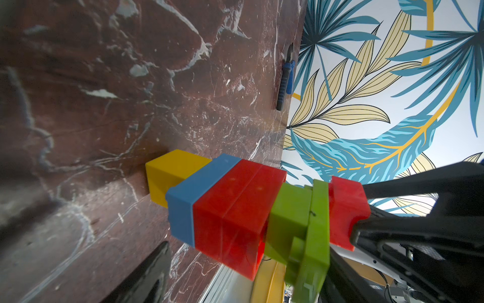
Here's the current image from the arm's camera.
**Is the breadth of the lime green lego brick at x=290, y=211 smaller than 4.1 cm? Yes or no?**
Yes.

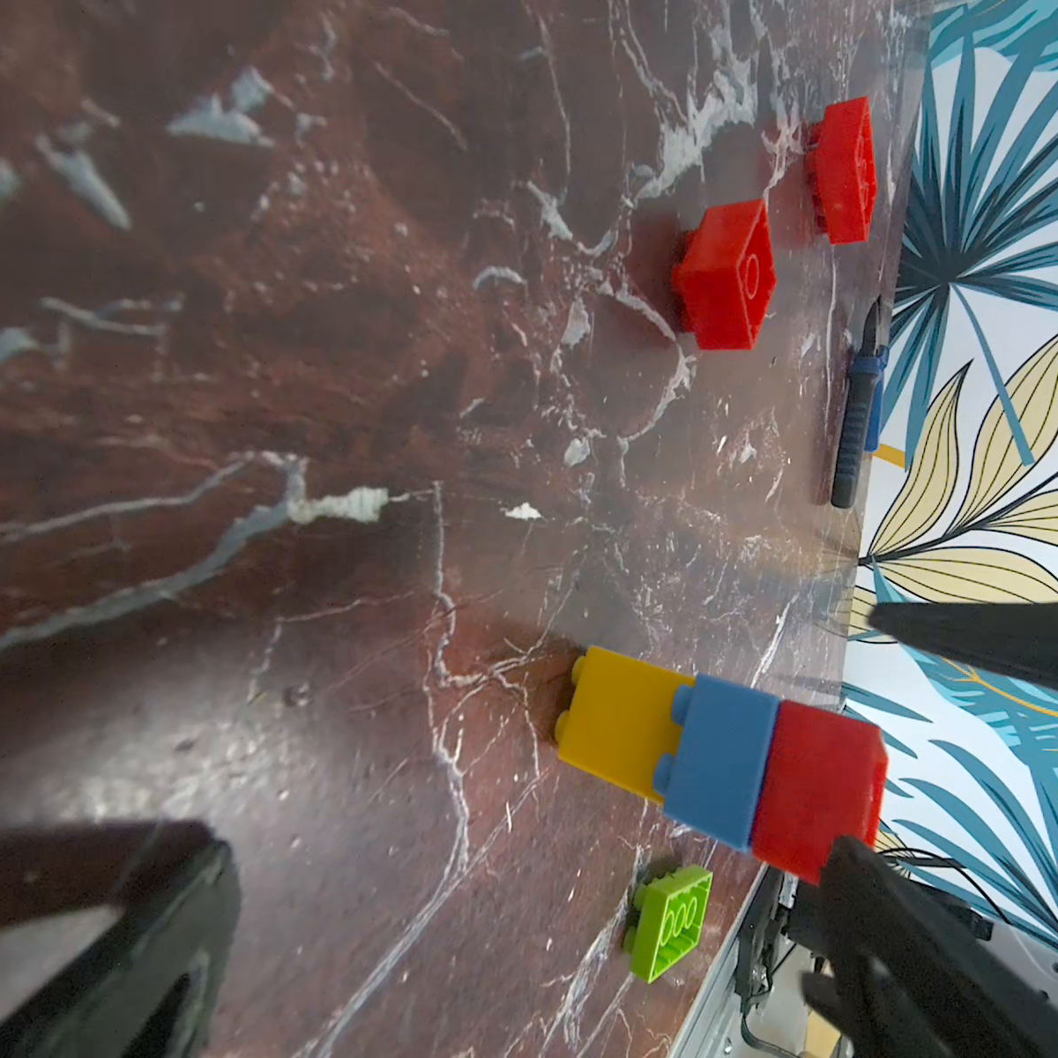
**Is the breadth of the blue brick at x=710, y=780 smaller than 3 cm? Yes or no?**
Yes.

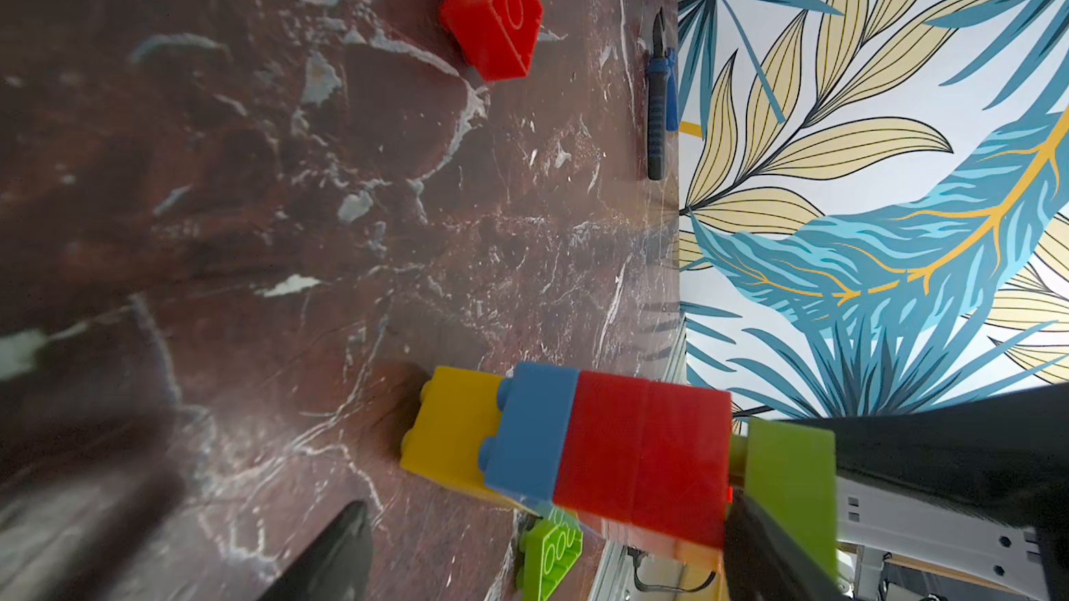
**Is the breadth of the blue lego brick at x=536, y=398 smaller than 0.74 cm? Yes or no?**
No.

